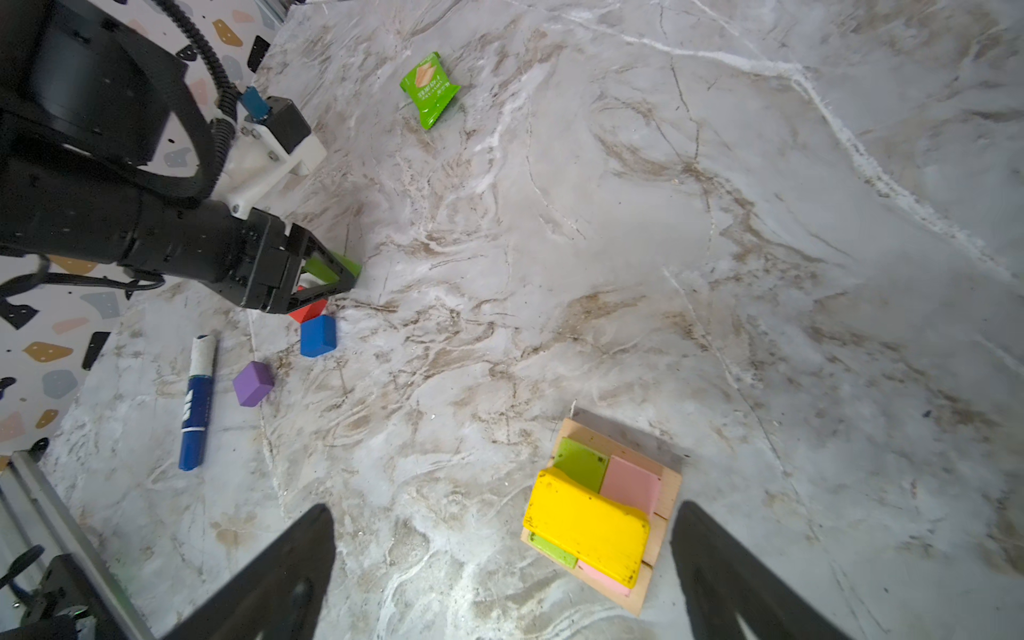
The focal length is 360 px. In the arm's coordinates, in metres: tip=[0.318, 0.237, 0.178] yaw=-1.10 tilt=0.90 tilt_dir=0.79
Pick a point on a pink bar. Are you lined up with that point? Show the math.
Pink bar: at (631, 484)
Going straight down, the gripper lands at: (572, 494)
Offset right in the picture ≈ 0.027 m
Offset up in the picture ≈ 0.003 m
Picture right, in the arm's axes = (cos(yaw), sin(yaw)) = (cos(-1.10), sin(-1.10)) = (0.454, -0.891)
Picture up, in the arm's axes = (-sin(yaw), cos(yaw)) = (0.891, 0.454)
Move = offset right × picture right + offset up × picture up = 0.027 × (0.454, -0.891) + 0.003 × (0.891, 0.454) = (0.015, -0.023) m
Target = tip + move = (0.318, 0.237) + (0.015, -0.023) = (0.333, 0.214) m
Distance to move = √(0.015² + (-0.023)²) = 0.027 m
Lined up (within 0.02 m)? 0.027 ≥ 0.02, so no
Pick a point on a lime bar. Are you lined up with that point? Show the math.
Lime bar: at (580, 463)
Going straight down, the gripper lands at: (572, 494)
Offset right in the picture ≈ 0.000 m
Offset up in the picture ≈ 0.013 m
Picture right, in the arm's axes = (cos(yaw), sin(yaw)) = (cos(-1.10), sin(-1.10)) = (0.454, -0.891)
Picture up, in the arm's axes = (-sin(yaw), cos(yaw)) = (0.891, 0.454)
Move = offset right × picture right + offset up × picture up = 0.000 × (0.454, -0.891) + 0.013 × (0.891, 0.454) = (0.012, 0.006) m
Target = tip + move = (0.318, 0.237) + (0.012, 0.006) = (0.330, 0.243) m
Distance to move = √(0.012² + 0.006²) = 0.013 m
Lined up (within 0.02 m)? 0.013 < 0.02, so yes
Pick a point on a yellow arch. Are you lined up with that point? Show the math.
Yellow arch: at (587, 527)
Going straight down, the gripper lands at: (572, 494)
Offset right in the picture ≈ 0.007 m
Offset up in the picture ≈ -0.013 m
Picture right, in the arm's axes = (cos(yaw), sin(yaw)) = (cos(-1.10), sin(-1.10)) = (0.454, -0.891)
Picture up, in the arm's axes = (-sin(yaw), cos(yaw)) = (0.891, 0.454)
Move = offset right × picture right + offset up × picture up = 0.007 × (0.454, -0.891) + (-0.013) × (0.891, 0.454) = (-0.008, -0.012) m
Target = tip + move = (0.318, 0.237) + (-0.008, -0.012) = (0.310, 0.225) m
Distance to move = √((-0.008)² + (-0.012)²) = 0.014 m
Lined up (within 0.02 m)? 0.014 < 0.02, so yes
